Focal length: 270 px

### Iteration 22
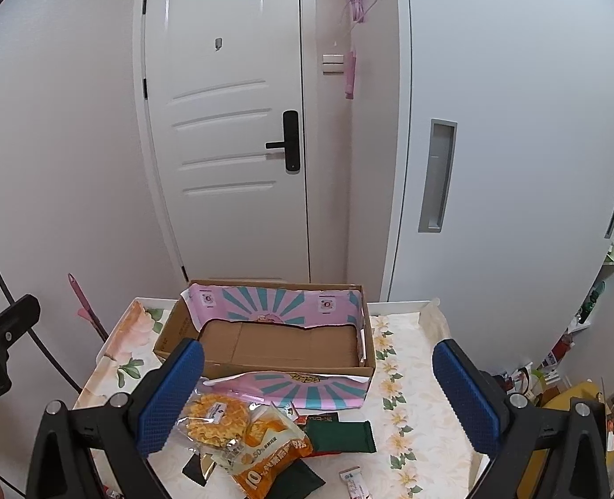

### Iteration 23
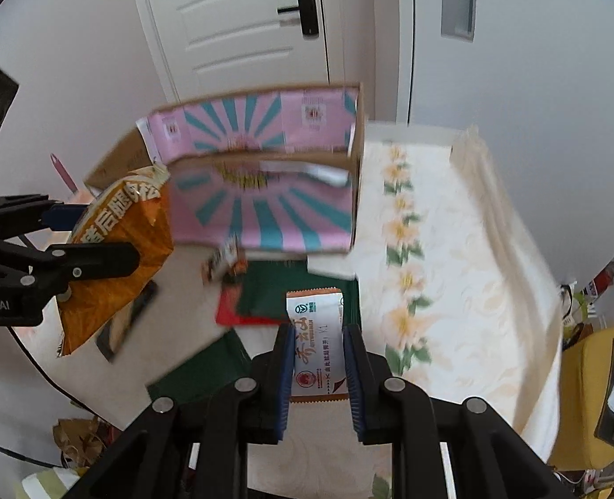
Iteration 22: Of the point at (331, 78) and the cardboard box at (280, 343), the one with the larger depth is the point at (331, 78).
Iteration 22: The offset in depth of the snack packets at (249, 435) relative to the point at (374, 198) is -0.309 m.

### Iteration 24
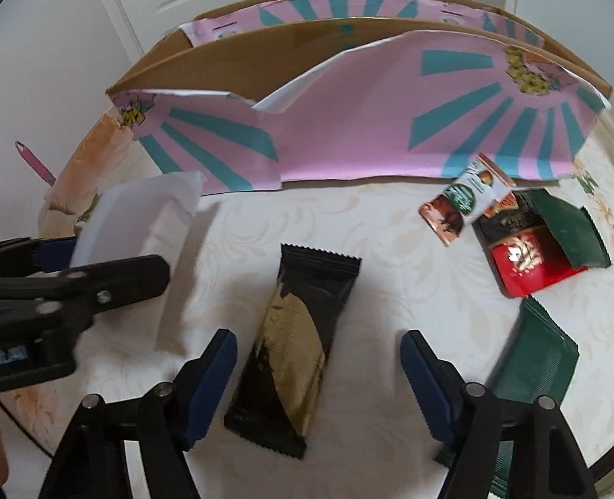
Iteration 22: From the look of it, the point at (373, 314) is 0.503 m from the camera.
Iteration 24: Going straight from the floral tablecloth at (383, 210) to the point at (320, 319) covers 0.074 m.
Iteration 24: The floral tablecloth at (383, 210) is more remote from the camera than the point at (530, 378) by 0.066 m.
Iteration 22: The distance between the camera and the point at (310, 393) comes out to 0.337 m.
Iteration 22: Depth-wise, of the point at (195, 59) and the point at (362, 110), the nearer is the point at (362, 110).
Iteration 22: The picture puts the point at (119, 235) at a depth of 0.998 m.
